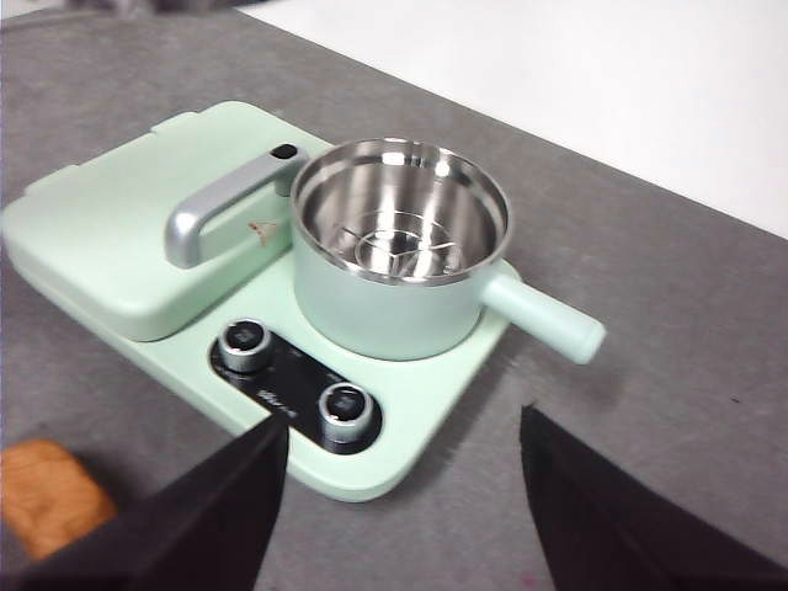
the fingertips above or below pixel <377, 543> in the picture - Above.
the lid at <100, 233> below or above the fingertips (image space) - Above.
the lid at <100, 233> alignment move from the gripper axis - Left by 22.2 centimetres, then down by 3.4 centimetres.
